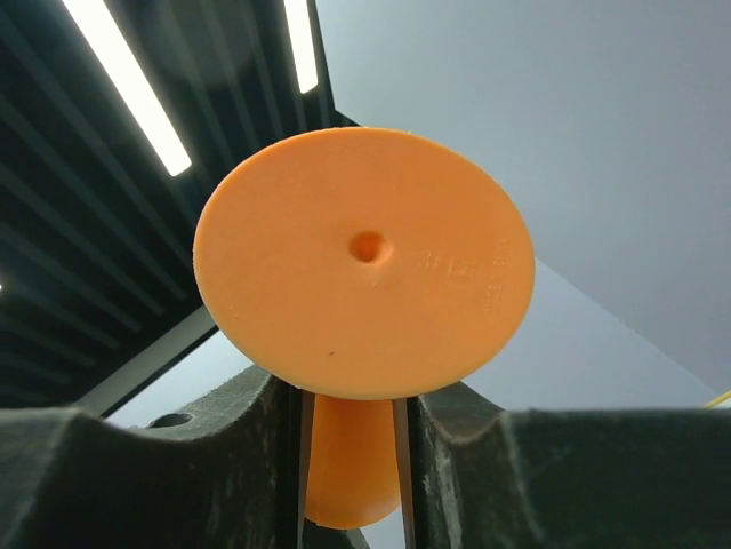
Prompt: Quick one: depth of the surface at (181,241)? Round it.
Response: around 8 feet

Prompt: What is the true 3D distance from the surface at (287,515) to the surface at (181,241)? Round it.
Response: around 8 feet

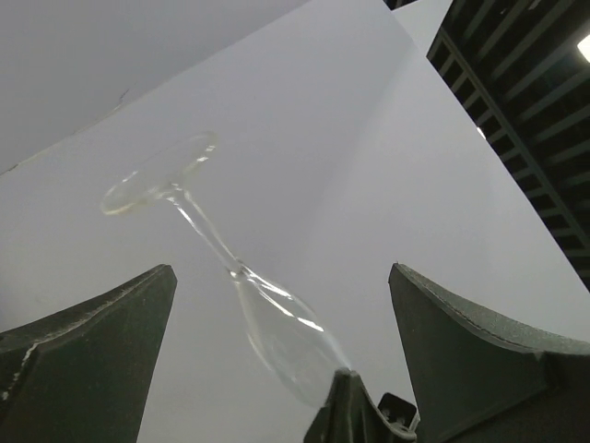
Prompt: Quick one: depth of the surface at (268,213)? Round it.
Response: around 2 feet

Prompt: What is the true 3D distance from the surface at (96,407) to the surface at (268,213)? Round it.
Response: around 2 feet

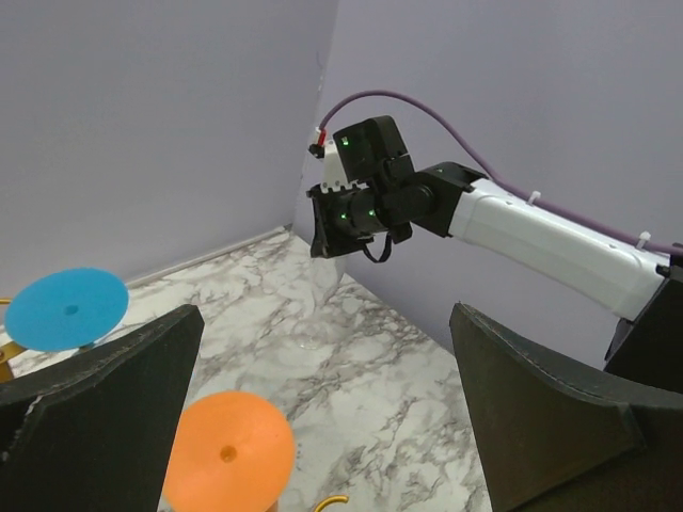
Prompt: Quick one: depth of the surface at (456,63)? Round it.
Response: around 2 feet

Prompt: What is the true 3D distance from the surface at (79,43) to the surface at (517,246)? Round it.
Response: around 2 feet

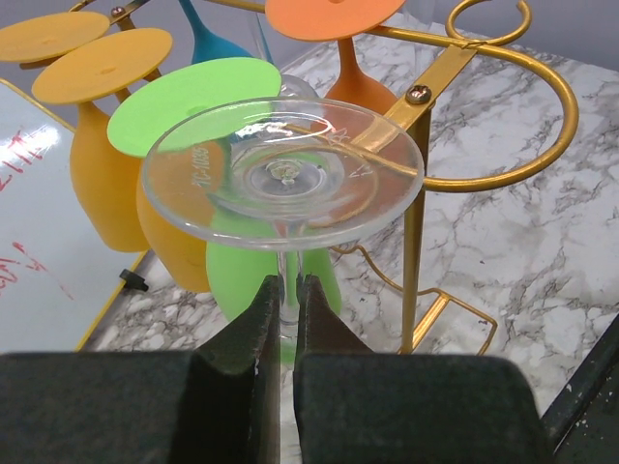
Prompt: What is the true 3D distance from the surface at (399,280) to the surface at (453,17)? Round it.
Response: around 1 foot

